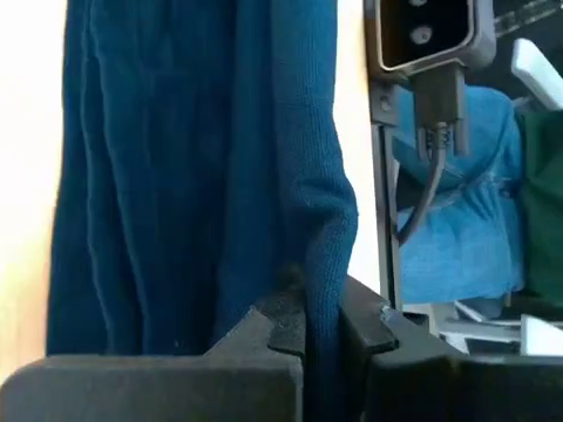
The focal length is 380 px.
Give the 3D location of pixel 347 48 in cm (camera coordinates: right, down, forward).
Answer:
(3.2, -7.8, 18.4)

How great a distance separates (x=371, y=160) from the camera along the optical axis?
19.2cm

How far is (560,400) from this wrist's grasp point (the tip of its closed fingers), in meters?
0.076

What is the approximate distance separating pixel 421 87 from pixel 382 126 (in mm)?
26

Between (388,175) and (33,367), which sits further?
(388,175)

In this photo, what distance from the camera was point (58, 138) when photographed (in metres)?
0.103

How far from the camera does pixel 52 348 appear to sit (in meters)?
0.099

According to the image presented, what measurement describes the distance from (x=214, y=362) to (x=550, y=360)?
31 millimetres

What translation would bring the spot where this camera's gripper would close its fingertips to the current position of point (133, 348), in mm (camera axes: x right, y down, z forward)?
(-52, 21, 2)

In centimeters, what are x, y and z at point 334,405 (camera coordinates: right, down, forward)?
(1.0, 3.8, 7.4)

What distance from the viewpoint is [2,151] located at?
0.094 metres

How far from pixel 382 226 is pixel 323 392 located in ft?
0.437

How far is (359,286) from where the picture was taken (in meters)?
0.084

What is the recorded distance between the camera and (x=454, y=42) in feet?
0.548

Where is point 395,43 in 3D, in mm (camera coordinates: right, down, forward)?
(55, -80, 184)

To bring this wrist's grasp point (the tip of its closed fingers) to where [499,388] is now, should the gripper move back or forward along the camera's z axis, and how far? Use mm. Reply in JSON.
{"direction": "back", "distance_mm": 74}

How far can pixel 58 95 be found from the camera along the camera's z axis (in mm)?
104

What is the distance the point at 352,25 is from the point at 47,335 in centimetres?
18.1

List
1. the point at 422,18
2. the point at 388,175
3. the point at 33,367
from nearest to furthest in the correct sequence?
the point at 33,367
the point at 422,18
the point at 388,175

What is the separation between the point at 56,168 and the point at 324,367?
87 millimetres

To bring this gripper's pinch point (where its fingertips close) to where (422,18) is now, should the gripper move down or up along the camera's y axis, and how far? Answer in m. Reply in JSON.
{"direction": "up", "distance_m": 0.108}

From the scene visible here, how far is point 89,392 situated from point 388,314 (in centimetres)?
5.2

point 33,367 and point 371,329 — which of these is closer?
point 33,367

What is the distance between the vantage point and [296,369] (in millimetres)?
35

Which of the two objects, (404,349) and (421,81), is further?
(421,81)

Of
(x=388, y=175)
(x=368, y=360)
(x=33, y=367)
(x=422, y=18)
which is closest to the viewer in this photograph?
(x=33, y=367)

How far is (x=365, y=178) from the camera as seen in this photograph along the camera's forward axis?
0.188m
